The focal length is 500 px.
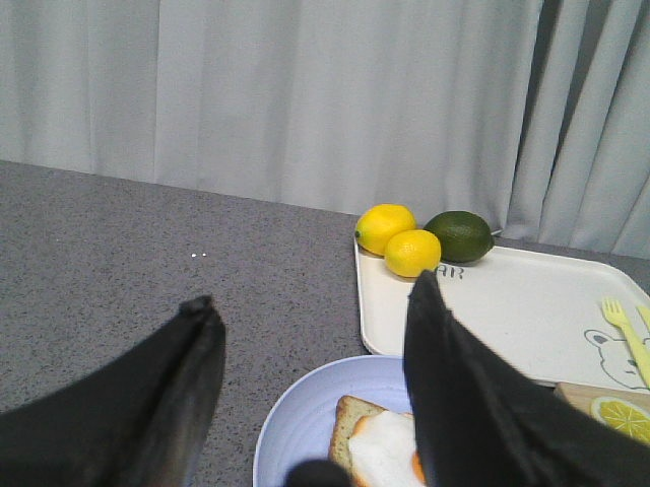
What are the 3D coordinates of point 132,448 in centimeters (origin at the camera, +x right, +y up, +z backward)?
(-2.7, -3.1, -6.9)

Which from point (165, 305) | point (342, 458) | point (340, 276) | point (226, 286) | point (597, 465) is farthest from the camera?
point (340, 276)

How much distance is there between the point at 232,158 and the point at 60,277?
295mm

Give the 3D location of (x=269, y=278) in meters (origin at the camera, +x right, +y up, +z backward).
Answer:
(-0.064, -0.066, -0.565)

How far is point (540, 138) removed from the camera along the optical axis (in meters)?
0.693

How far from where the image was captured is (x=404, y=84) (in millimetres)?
670

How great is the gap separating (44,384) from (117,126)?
1.370 ft

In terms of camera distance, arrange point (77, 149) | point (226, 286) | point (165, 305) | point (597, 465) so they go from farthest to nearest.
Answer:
point (77, 149)
point (226, 286)
point (165, 305)
point (597, 465)

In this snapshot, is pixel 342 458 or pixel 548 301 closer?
pixel 342 458

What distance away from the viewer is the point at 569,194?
29.08 inches

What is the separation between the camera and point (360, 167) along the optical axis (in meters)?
0.732

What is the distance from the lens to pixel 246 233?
652 millimetres

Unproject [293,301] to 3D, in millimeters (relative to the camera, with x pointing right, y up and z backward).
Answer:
(-35, -87, -532)

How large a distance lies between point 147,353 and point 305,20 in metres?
0.636

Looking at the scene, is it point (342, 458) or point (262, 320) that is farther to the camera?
point (262, 320)

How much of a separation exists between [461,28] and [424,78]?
0.075 meters

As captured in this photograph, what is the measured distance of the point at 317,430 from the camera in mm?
374

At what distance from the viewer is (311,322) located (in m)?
0.506

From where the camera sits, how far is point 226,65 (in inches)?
26.25

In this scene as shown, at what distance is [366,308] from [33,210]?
425 mm

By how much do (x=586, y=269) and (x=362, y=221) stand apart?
1.103 ft

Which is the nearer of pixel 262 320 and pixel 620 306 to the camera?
pixel 262 320

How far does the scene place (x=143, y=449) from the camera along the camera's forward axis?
2.88 inches
